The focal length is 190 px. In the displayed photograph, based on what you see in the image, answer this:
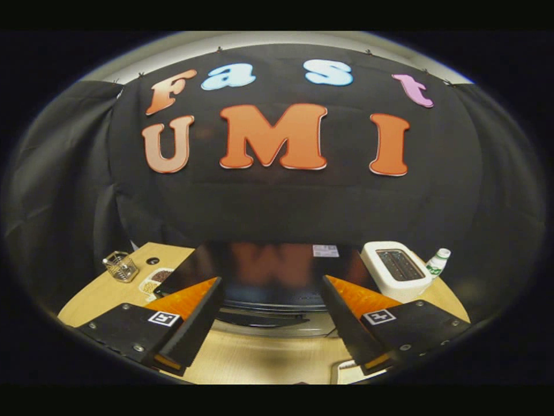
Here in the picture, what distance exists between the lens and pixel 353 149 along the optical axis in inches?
22.58

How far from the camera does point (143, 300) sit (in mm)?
411

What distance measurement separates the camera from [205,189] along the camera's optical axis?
682mm

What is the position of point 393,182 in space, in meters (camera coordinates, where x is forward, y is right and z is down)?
(0.591, 0.422, -0.109)

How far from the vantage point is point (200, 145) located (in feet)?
2.05

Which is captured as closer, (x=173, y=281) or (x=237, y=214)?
(x=173, y=281)

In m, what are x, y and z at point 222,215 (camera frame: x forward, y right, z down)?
(0.710, -0.211, 0.034)

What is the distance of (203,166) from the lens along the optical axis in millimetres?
652

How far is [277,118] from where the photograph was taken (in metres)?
0.56

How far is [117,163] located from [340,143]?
3.476ft

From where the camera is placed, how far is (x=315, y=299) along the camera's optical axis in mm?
236

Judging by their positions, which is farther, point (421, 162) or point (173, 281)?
point (421, 162)

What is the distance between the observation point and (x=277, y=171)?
0.62 meters

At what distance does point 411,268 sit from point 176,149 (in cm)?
87.9

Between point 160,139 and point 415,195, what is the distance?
1.06 metres

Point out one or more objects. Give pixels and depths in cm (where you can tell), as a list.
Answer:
- small wire basket (120, 266)
- light wooden table (257, 358)
- white toaster (396, 270): 33.6 cm
- black toaster oven (269, 271): 30.7 cm
- small bottle (438, 261)

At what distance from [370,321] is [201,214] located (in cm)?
74.2

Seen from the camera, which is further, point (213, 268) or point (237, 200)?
point (237, 200)
